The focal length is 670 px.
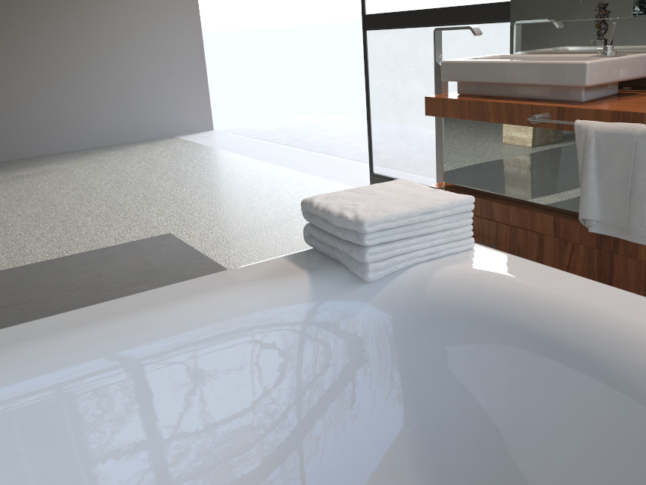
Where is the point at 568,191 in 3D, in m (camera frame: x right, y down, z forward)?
(0.90, -0.19, 2.43)

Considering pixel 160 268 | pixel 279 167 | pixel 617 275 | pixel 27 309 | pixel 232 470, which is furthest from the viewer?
pixel 279 167

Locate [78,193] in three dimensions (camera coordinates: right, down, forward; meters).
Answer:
(-1.78, -0.36, 4.85)

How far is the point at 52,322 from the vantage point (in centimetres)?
133

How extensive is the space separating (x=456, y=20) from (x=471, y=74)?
81 centimetres

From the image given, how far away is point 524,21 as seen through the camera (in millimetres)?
2940

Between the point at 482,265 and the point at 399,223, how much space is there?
0.68 ft

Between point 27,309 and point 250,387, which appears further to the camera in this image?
point 27,309

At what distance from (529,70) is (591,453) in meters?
1.69

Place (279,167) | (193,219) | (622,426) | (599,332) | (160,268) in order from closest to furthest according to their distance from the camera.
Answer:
(622,426) < (599,332) < (160,268) < (193,219) < (279,167)

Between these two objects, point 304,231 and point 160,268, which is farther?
point 160,268

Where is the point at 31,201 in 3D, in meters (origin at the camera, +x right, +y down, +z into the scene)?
(-2.06, -0.29, 4.70)

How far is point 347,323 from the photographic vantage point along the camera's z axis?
1460mm

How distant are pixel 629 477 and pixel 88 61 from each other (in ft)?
22.0

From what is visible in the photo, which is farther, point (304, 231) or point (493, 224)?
point (493, 224)

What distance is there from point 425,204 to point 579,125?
3.16ft

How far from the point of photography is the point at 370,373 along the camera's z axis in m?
1.45

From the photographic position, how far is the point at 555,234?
2.46m

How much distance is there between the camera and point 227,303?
1.40 metres

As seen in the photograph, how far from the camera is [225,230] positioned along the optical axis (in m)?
3.67

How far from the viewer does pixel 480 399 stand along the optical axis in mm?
1352

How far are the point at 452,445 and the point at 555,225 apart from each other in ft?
4.36

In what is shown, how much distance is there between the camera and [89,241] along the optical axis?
3649mm
